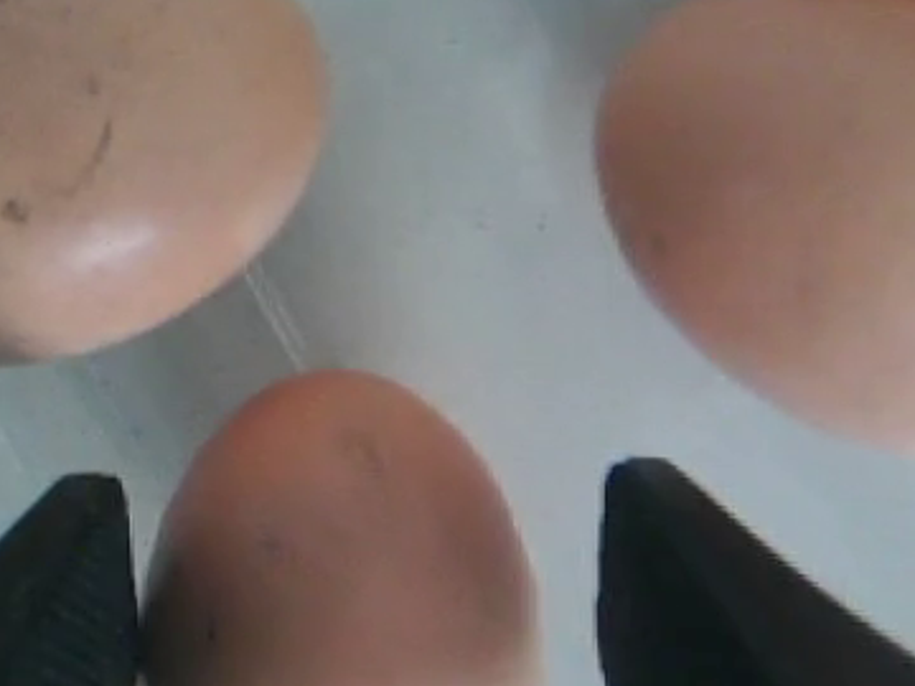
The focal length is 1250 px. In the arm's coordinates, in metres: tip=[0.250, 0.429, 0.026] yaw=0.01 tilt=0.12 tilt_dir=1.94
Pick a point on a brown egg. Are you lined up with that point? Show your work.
Brown egg: pixel (346, 679)
Going straight down, the gripper lands at: (363, 565)
Gap right in the image ≈ -0.001 m
Gap up in the image ≈ -0.004 m
Image right, in the arm's axes = (cos(yaw), sin(yaw)) = (cos(0.01), sin(0.01)) = (1.000, 0.010)
Image up, in the arm's axes = (-sin(yaw), cos(yaw)) = (-0.010, 1.000)
Move = gap right × image right + gap up × image up = -0.001 × (1.000, 0.010) + (-0.004) × (-0.010, 1.000) = (-0.001, -0.004) m
Goal = tip + move = (0.250, 0.429) + (-0.001, -0.004) = (0.249, 0.425) m
Length of the move = √((-0.001)² + (-0.004)²) = 0.004 m
Lined up (within 0.02 m)? 0.004 < 0.02, so yes
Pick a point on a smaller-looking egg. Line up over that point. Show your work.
Smaller-looking egg: pixel (878, 191)
Going straight down, the gripper lands at: (363, 565)
Gap right in the image ≈ 0.042 m
Gap up in the image ≈ 0.039 m
Image right, in the arm's axes = (cos(yaw), sin(yaw)) = (cos(0.01), sin(0.01)) = (1.000, 0.010)
Image up, in the arm's axes = (-sin(yaw), cos(yaw)) = (-0.010, 1.000)
Move = gap right × image right + gap up × image up = 0.042 × (1.000, 0.010) + 0.039 × (-0.010, 1.000) = (0.042, 0.039) m
Goal = tip + move = (0.250, 0.429) + (0.042, 0.039) = (0.292, 0.468) m
Length of the move = √(0.042² + 0.039²) = 0.057 m
Lined up already (within 0.02 m)? 0.057 ≥ 0.02, so no
